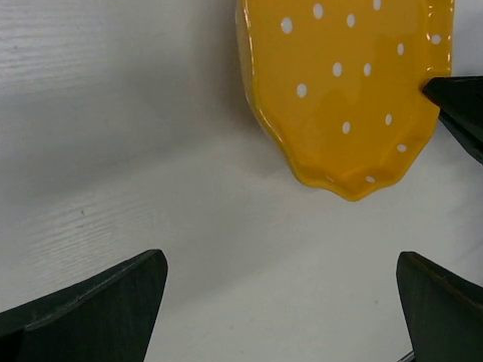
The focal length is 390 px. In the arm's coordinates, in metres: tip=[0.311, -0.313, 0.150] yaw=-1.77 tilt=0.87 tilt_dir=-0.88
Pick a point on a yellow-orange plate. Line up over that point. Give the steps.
Yellow-orange plate: pixel (343, 44)
Going straight down, the gripper lands at: (168, 201)
Offset right in the image ≈ 0.100 m
Offset up in the image ≈ 0.096 m
Image right, in the arm's axes = (cos(yaw), sin(yaw)) = (cos(-1.77), sin(-1.77)) = (-0.198, -0.980)
Image up, in the arm's axes = (-sin(yaw), cos(yaw)) = (0.980, -0.198)
Move = offset right · image right + offset up · image up = 0.100 · (-0.198, -0.980) + 0.096 · (0.980, -0.198) = (0.074, -0.117) m
Target = tip + move = (0.311, -0.313) + (0.074, -0.117) = (0.385, -0.430) m
Distance to move = √(0.074² + (-0.117)²) = 0.138 m
Lined up before moving (within 0.02 m)? 0.138 ≥ 0.02, so no
